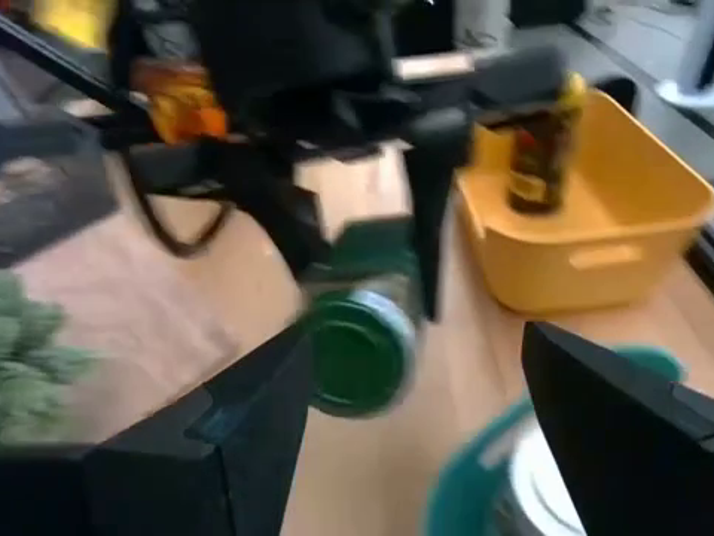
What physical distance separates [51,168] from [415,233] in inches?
18.00

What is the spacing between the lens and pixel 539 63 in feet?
0.569

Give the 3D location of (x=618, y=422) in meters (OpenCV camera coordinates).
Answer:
(0.039, 0.023, 0.070)

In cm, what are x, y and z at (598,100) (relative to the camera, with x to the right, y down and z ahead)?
(21.0, -14.5, 41.0)

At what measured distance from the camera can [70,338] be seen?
1.230 feet

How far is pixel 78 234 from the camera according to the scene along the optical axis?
0.484 m

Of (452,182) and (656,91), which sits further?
(656,91)

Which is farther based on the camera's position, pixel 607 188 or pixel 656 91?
pixel 656 91

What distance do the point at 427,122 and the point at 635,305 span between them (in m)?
0.244

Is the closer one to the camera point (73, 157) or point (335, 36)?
point (335, 36)

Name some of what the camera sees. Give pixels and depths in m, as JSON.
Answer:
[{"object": "yellow jar", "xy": [542, 142], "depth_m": 0.378}, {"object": "yellow bin", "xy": [591, 201], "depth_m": 0.424}]

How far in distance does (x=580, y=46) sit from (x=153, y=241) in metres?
3.329

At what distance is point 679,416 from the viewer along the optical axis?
6.4 cm

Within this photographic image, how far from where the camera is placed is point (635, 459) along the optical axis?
2.63 inches

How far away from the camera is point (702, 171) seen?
194.3 centimetres

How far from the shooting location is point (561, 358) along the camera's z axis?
0.284 ft

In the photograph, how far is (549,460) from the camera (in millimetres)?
157

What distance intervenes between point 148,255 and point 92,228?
0.310 ft
